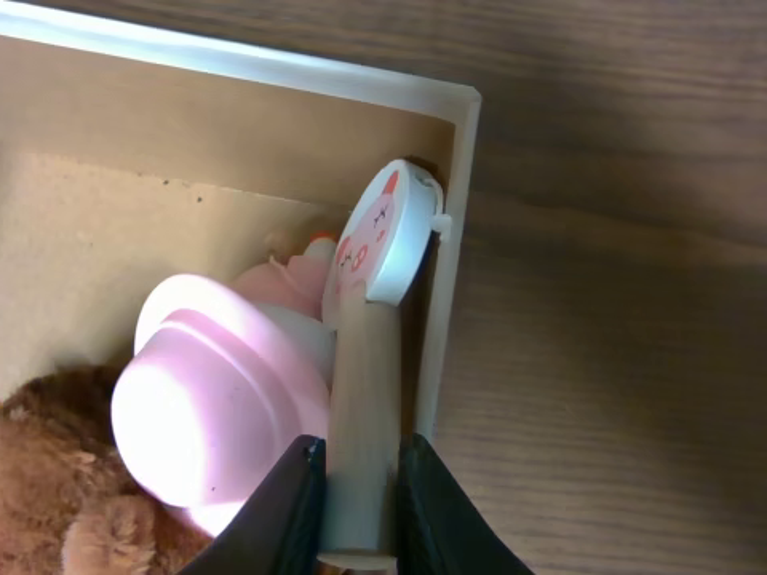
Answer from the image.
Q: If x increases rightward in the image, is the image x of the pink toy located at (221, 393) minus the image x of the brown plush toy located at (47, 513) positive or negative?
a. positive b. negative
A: a
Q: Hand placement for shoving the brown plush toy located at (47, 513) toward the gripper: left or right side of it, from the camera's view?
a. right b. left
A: b
